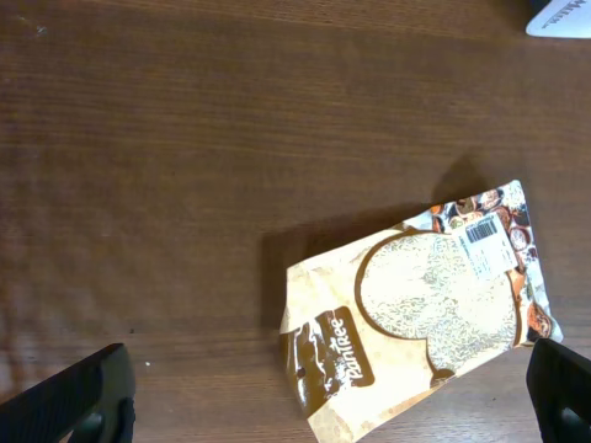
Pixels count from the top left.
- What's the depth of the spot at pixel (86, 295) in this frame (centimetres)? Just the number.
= 31.9
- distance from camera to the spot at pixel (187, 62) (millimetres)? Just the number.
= 314
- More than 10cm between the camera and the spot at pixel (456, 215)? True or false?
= true
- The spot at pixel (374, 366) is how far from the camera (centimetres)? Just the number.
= 31.3
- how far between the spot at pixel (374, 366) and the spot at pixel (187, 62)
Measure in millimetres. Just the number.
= 278
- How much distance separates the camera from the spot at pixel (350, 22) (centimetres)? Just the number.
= 32.0
